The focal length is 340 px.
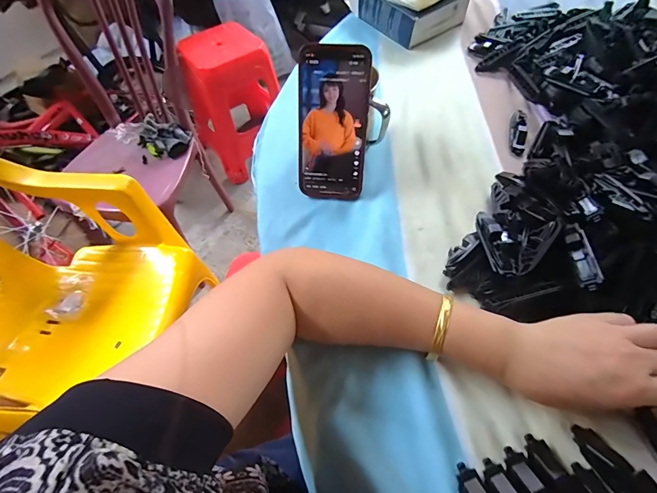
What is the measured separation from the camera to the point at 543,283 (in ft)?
1.010

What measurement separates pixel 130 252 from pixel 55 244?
0.687m

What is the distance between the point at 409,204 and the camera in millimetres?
402

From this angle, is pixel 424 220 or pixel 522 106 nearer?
pixel 424 220

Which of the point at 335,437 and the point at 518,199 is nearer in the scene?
the point at 335,437

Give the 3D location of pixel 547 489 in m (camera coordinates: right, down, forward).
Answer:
(0.154, 0.171, 0.238)

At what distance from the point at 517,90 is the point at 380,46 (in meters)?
0.238

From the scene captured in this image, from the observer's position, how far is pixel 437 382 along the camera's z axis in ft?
0.961

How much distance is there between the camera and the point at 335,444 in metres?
0.287

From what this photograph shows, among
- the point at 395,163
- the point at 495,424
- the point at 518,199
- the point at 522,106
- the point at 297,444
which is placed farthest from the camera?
the point at 522,106

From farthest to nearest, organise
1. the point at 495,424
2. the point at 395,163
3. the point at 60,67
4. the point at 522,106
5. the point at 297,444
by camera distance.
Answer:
the point at 60,67, the point at 522,106, the point at 395,163, the point at 297,444, the point at 495,424

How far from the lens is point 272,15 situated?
197.1 cm

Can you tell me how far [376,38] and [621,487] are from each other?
0.666 m

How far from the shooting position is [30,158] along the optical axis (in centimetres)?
178.6

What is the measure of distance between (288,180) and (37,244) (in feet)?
4.467

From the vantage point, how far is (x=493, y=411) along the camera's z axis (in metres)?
0.281

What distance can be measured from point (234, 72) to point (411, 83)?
1114 mm

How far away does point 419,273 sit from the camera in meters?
0.349

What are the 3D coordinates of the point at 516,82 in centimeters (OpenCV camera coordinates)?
(28.9, -25.3, 51.9)

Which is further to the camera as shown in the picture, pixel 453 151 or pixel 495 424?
pixel 453 151

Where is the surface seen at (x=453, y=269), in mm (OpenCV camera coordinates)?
(125, 23, 336)

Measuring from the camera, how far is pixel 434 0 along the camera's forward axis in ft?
1.860

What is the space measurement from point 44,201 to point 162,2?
38.25 inches
